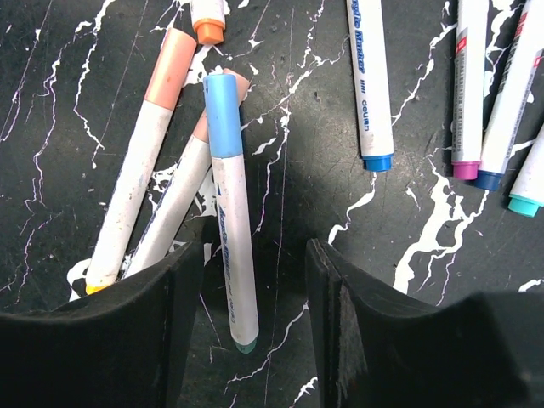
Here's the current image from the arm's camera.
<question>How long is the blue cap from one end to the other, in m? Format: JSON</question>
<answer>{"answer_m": 0.030}</answer>
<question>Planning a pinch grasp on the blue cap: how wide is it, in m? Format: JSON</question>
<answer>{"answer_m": 0.012}</answer>
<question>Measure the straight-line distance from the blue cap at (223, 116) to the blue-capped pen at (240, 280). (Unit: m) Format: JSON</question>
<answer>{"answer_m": 0.069}</answer>
